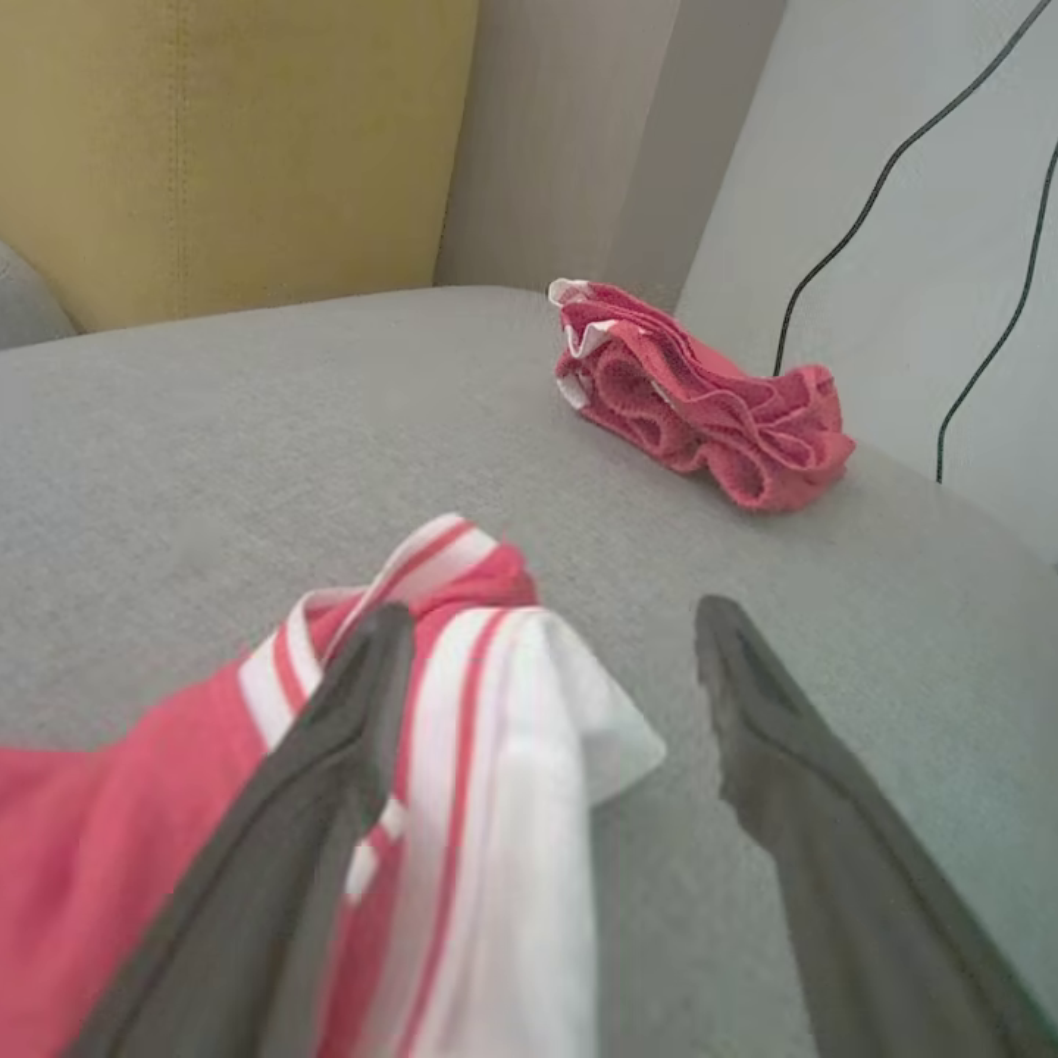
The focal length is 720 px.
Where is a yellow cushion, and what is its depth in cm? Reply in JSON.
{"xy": [193, 144], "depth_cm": 45.4}
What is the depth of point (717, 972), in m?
0.17
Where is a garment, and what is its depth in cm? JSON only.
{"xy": [722, 420], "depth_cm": 32.4}
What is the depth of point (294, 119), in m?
0.49
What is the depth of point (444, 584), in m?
0.18
